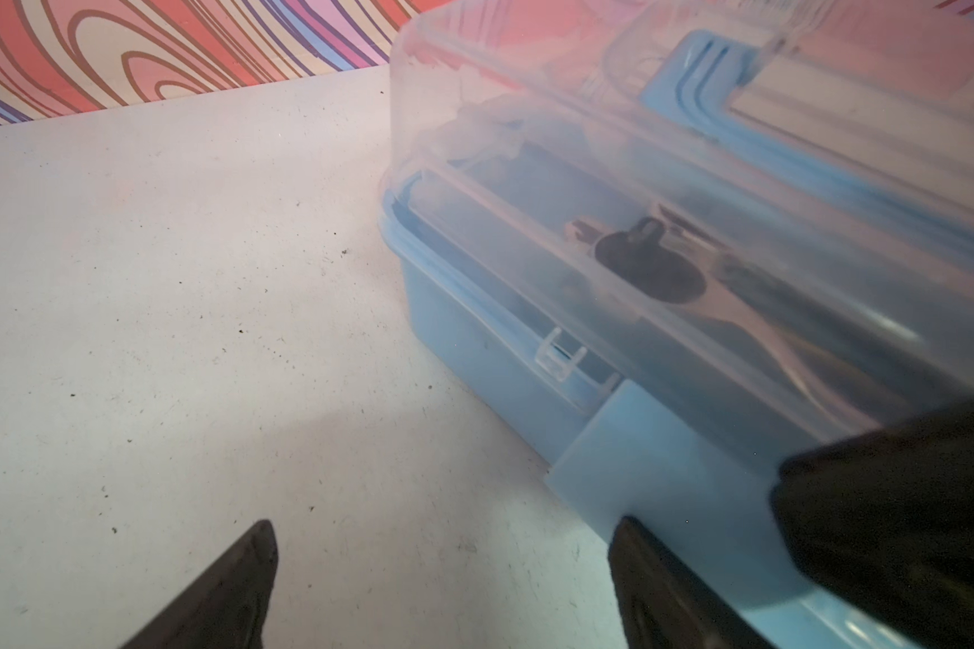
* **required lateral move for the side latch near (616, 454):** right
